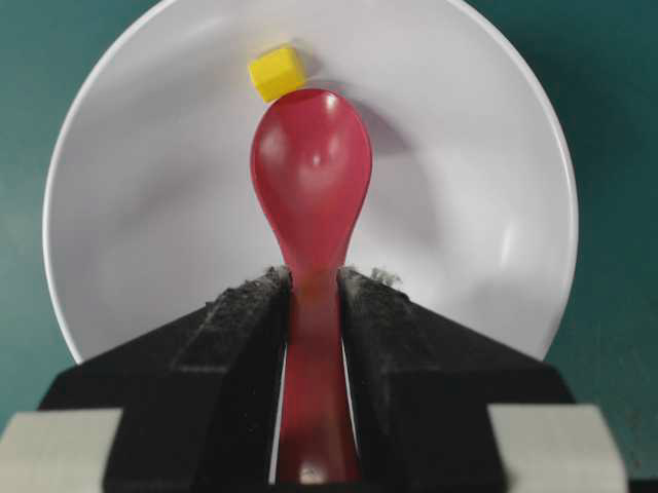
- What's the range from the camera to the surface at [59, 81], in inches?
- Somewhere near 10.7 in.
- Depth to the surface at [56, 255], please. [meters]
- Estimated at 0.201 m.
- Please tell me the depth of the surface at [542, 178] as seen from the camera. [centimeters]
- Roughly 19.3 cm.
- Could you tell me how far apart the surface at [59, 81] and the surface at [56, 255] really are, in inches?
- Straight line: 4.1 in.
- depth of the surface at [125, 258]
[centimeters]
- About 22.0 cm from the camera.
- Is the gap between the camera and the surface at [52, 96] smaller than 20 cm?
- no
